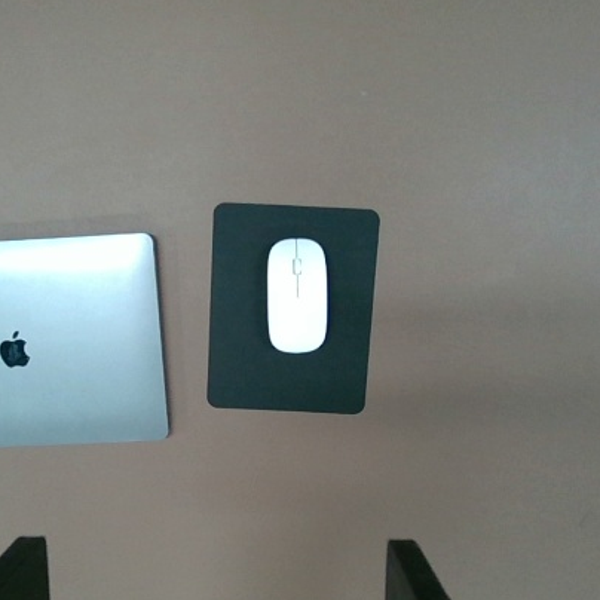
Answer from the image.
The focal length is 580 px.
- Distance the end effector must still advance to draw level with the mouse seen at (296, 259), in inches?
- around 15.9 in
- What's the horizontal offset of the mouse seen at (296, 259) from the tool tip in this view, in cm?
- 5.2 cm right
